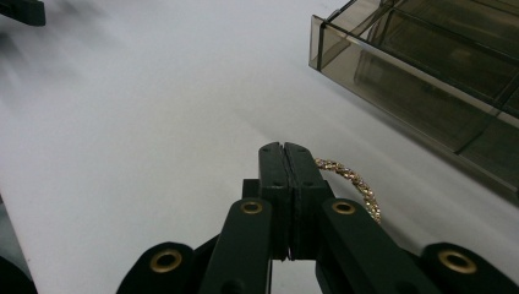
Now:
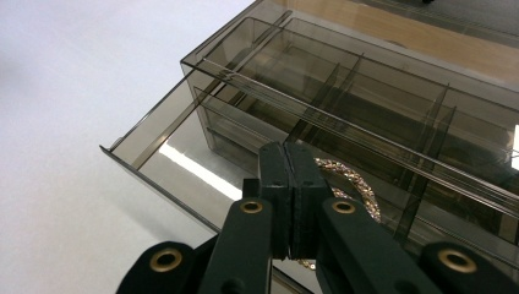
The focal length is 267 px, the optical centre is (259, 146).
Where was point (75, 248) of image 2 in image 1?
[209, 158]
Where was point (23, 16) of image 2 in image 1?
out of view
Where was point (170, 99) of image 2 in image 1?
out of view
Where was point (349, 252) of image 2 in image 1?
on the gripper
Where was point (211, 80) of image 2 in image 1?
out of view
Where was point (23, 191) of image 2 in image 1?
[156, 98]
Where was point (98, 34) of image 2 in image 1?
out of view
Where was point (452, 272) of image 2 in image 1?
on the gripper
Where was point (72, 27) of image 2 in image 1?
out of view
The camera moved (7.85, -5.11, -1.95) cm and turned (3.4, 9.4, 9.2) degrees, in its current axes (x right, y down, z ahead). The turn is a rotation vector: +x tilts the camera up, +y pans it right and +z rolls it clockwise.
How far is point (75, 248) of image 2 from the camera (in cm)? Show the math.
Same point in image 1: (209, 158)
Lens distortion: small
Corrected for the turn = (209, 158) rotated by (-3.4, -9.4, -9.2) degrees = (166, 187)
Shift in x = 166 − 75 = 91 px
Pixels from centre = 166 − 259 = -93 px
Depth = (focal length × move right − pixels from centre × move ahead) ÷ shift = (267 × 7.85 − (-93) × (-1.95)) ÷ 91 = (2095.95 − 181.35) ÷ 91 = 1914.6 ÷ 91 = 21.0 cm
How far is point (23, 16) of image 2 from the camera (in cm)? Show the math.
Same point in image 1: out of view, so can't triangulate
Estimated depth ≈ 39.2 cm
